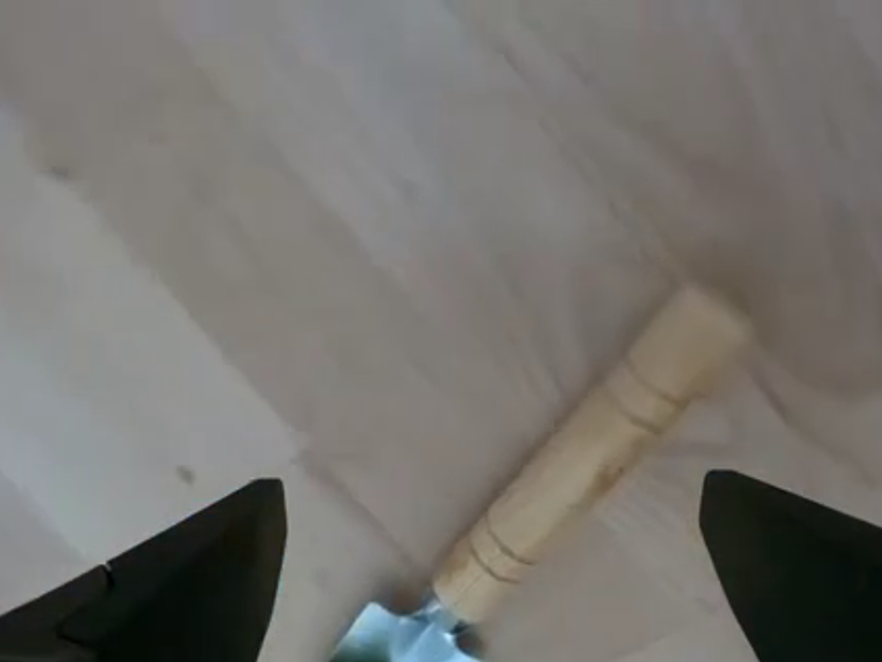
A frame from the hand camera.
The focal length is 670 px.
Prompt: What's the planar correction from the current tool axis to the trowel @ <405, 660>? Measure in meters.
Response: 0.016m left, 0.076m down

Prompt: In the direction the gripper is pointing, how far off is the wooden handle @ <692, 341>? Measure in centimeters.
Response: 3.0cm

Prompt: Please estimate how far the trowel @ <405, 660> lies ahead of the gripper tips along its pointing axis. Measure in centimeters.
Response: 4.6cm

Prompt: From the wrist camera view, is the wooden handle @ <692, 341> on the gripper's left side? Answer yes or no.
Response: no

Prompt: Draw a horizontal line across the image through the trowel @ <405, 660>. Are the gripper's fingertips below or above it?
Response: above

